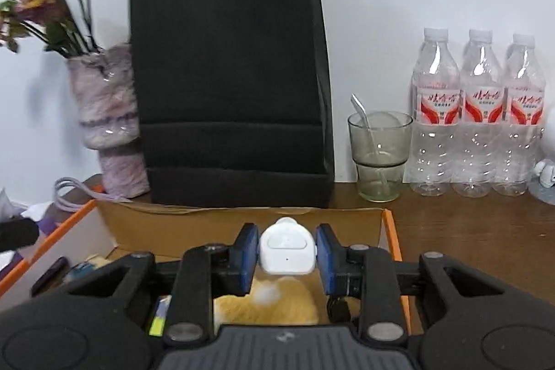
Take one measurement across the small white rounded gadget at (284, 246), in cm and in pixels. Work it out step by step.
True span ≈ 1.9 cm
Endpoints: (259, 246), (315, 246)
Span in pixels = 315 − 259 = 56 px
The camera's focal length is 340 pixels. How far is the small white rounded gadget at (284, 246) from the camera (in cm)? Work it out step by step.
Distance from the camera = focal length × true span / span in pixels = 340 × 1.9 / 56 = 11.5 cm
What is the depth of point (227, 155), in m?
0.427
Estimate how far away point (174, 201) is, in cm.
46.6
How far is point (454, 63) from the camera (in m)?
0.385
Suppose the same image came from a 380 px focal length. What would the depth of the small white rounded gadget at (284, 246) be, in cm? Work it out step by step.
Distance from the camera = focal length × true span / span in pixels = 380 × 1.9 / 56 = 12.9 cm
